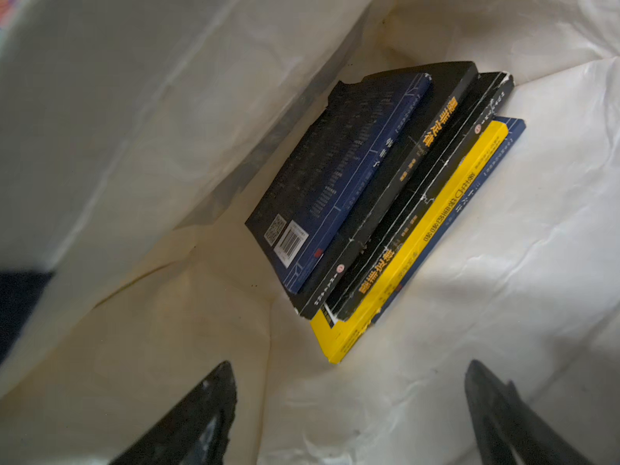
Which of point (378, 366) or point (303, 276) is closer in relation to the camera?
point (378, 366)

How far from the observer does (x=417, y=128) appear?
17.7 centimetres

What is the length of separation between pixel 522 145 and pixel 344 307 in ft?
0.519

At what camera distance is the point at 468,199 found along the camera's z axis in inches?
6.78

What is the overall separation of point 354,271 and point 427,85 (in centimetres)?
14.0

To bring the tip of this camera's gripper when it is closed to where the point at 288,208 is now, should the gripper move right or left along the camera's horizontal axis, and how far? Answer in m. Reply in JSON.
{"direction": "left", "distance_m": 0.031}

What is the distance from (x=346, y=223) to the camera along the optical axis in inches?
7.47

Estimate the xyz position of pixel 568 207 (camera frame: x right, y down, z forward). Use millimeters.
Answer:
(138, -12, 122)

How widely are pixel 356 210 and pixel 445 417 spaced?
12.4cm

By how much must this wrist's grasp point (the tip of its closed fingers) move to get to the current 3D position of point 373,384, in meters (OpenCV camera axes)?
(0.028, 0.041, 0.068)

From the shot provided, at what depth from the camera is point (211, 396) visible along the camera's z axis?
9.6 centimetres

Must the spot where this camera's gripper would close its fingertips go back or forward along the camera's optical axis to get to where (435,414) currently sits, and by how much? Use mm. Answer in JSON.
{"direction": "forward", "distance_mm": 32}

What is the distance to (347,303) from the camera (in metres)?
0.186

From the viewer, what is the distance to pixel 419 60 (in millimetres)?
223

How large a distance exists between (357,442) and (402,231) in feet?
0.397

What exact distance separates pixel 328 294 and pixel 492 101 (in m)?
0.167

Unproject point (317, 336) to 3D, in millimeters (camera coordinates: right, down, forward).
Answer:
(7, 74, 203)

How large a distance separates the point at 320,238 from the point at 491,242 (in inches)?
4.47

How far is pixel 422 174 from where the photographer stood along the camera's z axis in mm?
174

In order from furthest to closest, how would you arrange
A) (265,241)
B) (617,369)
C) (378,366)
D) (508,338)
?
1. (265,241)
2. (378,366)
3. (508,338)
4. (617,369)

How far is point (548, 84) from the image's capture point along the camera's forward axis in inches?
5.76

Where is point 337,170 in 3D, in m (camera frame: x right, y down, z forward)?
(0.024, -0.047, 0.210)

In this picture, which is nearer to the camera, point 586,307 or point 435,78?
point 586,307

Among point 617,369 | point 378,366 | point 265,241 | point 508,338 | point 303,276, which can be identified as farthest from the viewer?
point 265,241

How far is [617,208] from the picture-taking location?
0.102 metres

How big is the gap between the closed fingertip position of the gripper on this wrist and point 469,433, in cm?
7.2

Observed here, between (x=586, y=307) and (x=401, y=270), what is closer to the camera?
(x=586, y=307)
